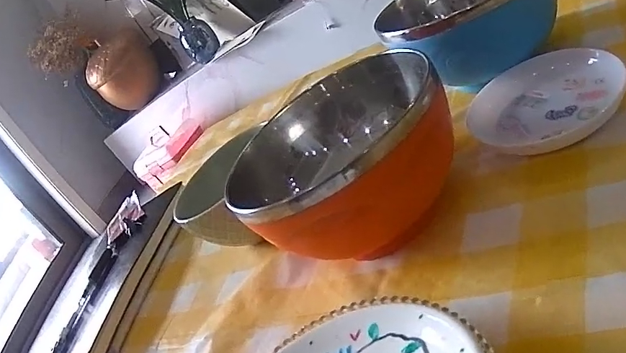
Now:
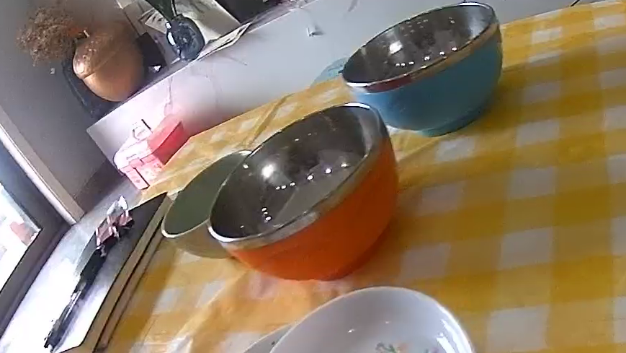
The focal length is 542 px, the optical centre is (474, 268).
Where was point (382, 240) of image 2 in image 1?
[436, 207]
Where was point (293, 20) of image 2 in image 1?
[309, 14]
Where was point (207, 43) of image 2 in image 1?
[222, 44]
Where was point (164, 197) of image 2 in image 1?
[179, 186]
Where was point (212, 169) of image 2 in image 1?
[229, 145]
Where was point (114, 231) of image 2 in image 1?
[125, 227]
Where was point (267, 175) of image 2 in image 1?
[294, 139]
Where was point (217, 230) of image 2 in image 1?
[236, 204]
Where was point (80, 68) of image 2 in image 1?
[93, 79]
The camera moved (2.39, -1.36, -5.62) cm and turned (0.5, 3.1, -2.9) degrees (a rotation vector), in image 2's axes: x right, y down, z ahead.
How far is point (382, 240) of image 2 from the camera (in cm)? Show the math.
Same point in image 1: (436, 207)
Lens distortion: small
Without the rotation = (436, 207) rotated by (-0.5, -3.1, 2.9) degrees = (409, 209)
Disparity in y = 209 - 240 = -31 px
Pixels from centre = 209 - 268 = -59 px
Depth = (focal length * move down - pixels from centre * move ahead) / disparity = (542 * (-1.36) - (-59) * (-5.62)) / (-31) = (-737.12 - 331.58) / (-31) = -1068.7 / (-31) = 34.5 cm
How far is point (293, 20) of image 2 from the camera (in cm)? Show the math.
Same point in image 1: (309, 14)
Lens distortion: too large to triangulate
Estimated depth ~ 148.2 cm
